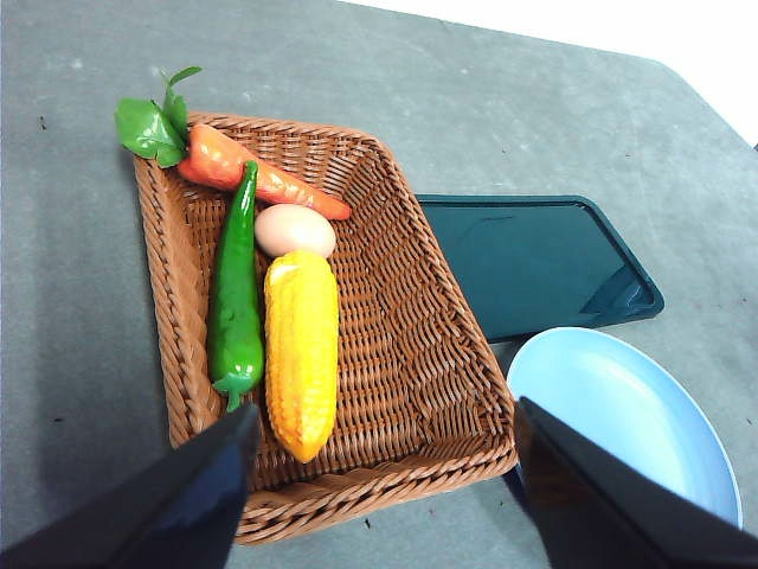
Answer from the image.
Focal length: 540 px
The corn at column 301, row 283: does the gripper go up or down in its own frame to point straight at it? For pointing at the corn at column 301, row 283, the required vertical shift in the end effector's frame is down.
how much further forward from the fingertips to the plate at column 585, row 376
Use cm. The remaining forward travel before the fingers are even with the plate at column 585, row 376 is 30.4 centimeters.
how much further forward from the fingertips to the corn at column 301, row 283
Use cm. The remaining forward travel before the fingers are even with the corn at column 301, row 283 is 21.8 centimeters.
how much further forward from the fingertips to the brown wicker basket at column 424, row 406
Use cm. The remaining forward travel before the fingers are even with the brown wicker basket at column 424, row 406 is 21.5 centimeters.
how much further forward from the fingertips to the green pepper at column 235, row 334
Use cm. The remaining forward travel before the fingers are even with the green pepper at column 235, row 334 is 18.6 centimeters.
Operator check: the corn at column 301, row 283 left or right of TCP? For alignment with the corn at column 301, row 283, the direction of travel is left.
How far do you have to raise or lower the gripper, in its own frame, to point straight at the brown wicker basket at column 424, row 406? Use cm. For the arm to point straight at the brown wicker basket at column 424, row 406, its up/down shift in the end effector's frame is 13.8 centimeters down.
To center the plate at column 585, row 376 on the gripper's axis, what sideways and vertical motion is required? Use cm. Aligning the claw with the plate at column 585, row 376 in the gripper's frame takes 17.0 centimeters to the right and 16.6 centimeters down.
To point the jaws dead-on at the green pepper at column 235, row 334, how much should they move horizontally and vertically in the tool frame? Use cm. In gripper coordinates, pointing the fingers straight at the green pepper at column 235, row 334 calls for a shift of 9.2 centimeters to the left and 6.9 centimeters down.
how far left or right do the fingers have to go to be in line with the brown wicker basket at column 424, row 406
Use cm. The left/right gap between the gripper fingers and the brown wicker basket at column 424, row 406 measures 2.4 centimeters to the right.
